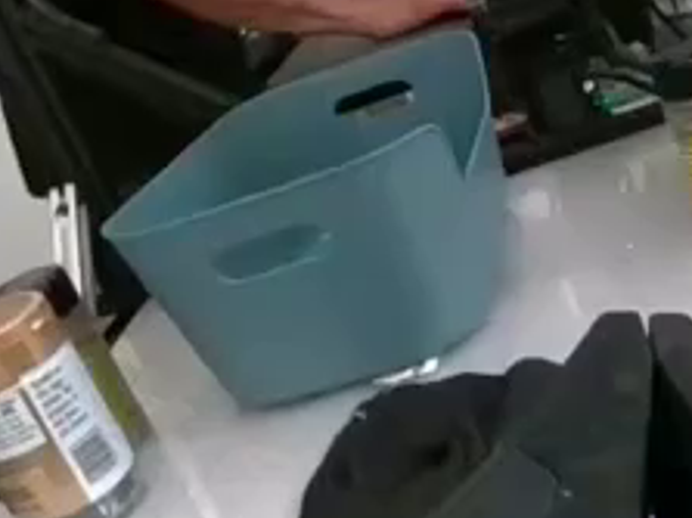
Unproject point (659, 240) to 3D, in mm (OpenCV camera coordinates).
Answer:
(175, -10, 543)

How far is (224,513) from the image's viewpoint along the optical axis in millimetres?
499

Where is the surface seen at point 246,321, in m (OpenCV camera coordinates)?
(-0.047, 0.031, 0.545)

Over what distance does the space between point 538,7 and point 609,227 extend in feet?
0.63

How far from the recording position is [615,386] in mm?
83

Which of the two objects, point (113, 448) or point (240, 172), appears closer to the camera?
point (113, 448)

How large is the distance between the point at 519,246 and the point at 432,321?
0.11 metres

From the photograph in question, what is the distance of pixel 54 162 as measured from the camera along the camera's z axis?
31.05 inches

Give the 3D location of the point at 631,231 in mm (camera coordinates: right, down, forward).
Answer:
(167, -16, 572)

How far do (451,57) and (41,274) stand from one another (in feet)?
1.00

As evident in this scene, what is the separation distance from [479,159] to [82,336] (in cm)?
23.1

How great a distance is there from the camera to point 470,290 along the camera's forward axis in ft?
1.80

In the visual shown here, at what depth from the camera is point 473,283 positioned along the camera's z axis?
0.55 meters

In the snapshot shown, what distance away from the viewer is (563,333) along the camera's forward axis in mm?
500

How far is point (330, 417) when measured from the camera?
0.54 m

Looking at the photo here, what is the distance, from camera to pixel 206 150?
0.67 meters

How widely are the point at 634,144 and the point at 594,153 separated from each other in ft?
0.10

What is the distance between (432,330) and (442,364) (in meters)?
0.02

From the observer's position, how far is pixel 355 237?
508 millimetres
